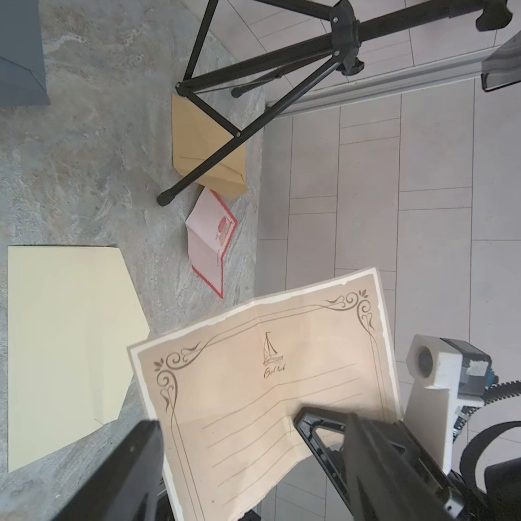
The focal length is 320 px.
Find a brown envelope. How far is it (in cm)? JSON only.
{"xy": [199, 135], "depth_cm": 57.5}
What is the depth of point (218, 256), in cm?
63.0
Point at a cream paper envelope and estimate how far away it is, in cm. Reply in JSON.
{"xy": [77, 320], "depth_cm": 39.2}
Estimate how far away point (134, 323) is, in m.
0.465
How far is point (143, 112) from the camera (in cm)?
47.0
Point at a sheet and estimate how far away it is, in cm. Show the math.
Location: (299, 348)
Endpoints: (250, 302), (295, 464)
Span in pixels = sqrt((295 - 250)^2 + (464 - 302)^2) = 168 px
True span: about 12.9 cm
Distance from the camera = focal length * true span / span in pixels = 320 * 12.9 / 168 = 24.6 cm
